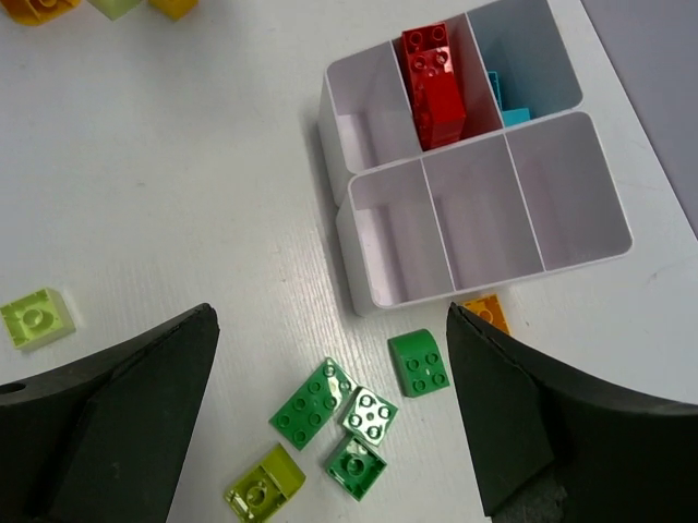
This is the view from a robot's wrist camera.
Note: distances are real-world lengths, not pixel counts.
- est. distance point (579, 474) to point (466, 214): 290 mm
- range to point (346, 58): 314 mm
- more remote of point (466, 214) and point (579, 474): Point (466, 214)
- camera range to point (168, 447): 111 mm
